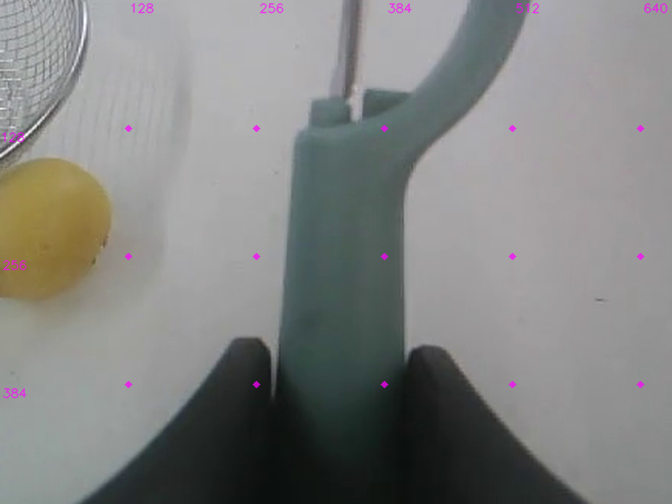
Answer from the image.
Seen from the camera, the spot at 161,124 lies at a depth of 41.3 cm.
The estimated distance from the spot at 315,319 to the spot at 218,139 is 31.6 cm.
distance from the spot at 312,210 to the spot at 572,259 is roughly 30.1 cm
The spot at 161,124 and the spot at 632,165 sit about 26.0 cm from each other.
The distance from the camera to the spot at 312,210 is 11.3 cm.
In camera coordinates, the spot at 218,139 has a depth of 41.0 cm.
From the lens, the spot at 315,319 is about 10.8 cm away.
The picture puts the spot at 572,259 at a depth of 38.7 cm.
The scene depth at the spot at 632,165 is 41.8 cm.
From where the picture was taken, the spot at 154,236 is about 38.1 cm away.
